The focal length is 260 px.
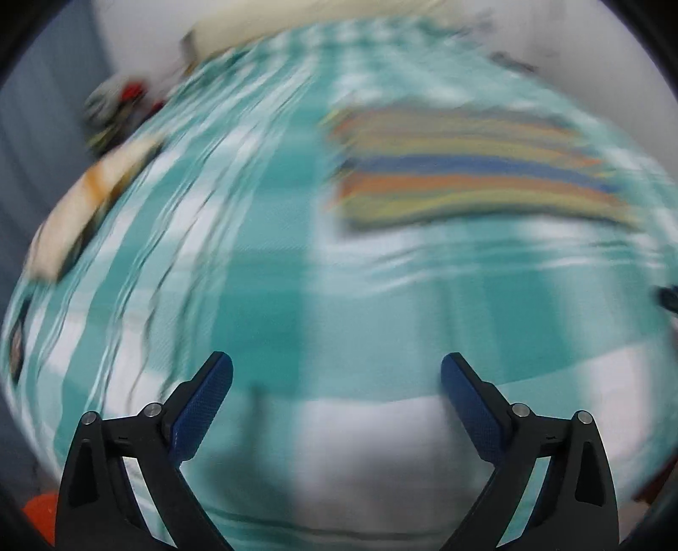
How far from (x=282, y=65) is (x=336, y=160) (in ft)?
3.682

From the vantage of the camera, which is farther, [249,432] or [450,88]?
[450,88]

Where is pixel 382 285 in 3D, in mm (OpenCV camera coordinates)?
(28, 3, 159)

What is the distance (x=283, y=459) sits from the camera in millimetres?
108

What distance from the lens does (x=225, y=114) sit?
482mm

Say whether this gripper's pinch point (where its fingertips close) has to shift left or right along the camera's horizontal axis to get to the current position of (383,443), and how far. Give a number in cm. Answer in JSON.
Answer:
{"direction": "right", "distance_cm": 2.3}

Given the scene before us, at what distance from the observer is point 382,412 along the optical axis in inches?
4.61

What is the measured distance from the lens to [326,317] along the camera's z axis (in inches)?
5.98

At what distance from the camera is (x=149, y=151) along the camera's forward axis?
0.404 meters

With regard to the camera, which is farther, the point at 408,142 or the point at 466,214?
the point at 408,142

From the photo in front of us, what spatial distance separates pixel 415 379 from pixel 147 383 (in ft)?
0.571

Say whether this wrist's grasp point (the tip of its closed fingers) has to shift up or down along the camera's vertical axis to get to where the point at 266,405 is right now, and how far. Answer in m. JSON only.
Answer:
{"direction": "down", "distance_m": 0.033}

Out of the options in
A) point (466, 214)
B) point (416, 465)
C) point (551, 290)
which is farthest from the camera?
point (466, 214)

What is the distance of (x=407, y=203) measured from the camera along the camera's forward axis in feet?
0.643

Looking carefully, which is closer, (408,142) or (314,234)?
(314,234)

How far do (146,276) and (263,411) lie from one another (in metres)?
0.172

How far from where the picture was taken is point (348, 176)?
0.753 ft

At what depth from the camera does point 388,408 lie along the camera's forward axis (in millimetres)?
118

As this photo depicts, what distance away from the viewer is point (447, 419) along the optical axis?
109 millimetres

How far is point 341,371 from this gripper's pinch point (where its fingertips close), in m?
0.014

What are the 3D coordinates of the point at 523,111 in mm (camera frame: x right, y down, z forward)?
(344, -309, 311)

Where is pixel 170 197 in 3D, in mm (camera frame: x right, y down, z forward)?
(-211, -105, 274)

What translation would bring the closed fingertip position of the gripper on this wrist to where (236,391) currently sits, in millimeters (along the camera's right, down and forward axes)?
(-56, 28, 0)

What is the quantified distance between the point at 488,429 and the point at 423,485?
5.8 cm

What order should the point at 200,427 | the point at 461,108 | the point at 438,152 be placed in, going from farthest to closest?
the point at 461,108, the point at 438,152, the point at 200,427

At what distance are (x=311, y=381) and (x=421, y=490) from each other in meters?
0.083

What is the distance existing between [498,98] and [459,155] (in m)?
0.344
